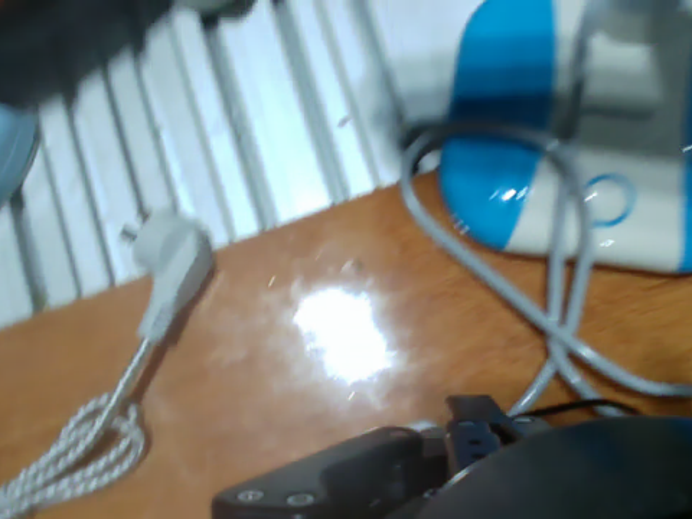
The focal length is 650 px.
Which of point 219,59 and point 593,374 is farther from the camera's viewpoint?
point 219,59

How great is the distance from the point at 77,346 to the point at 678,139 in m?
0.346

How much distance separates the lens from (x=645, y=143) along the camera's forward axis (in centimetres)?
33.7

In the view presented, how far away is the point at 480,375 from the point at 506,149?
124mm

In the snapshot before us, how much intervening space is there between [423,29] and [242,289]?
0.190 m

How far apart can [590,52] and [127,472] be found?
0.335m

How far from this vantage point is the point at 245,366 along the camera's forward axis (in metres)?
0.368

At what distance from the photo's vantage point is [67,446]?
13.75 inches

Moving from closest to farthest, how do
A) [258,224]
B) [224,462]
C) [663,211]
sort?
[663,211], [224,462], [258,224]

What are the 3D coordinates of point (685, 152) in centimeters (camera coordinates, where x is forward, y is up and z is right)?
(33.6, 5.6, 17.6)

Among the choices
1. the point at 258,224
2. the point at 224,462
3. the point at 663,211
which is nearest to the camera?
the point at 663,211

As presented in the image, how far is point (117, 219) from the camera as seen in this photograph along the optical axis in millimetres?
391

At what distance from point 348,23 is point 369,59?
0.089ft

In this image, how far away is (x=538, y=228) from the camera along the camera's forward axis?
0.343 m

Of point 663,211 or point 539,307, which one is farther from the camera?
point 539,307

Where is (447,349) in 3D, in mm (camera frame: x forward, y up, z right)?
(363, -50, 57)

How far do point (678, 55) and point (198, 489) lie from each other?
0.346 meters

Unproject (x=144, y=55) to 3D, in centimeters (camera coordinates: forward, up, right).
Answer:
(40.7, 12.6, -12.4)

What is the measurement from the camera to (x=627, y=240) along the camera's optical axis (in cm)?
33.8

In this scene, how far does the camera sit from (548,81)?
346mm

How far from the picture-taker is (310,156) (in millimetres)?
389

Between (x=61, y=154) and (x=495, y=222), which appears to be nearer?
(x=495, y=222)

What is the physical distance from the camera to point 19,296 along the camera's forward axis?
0.385 metres
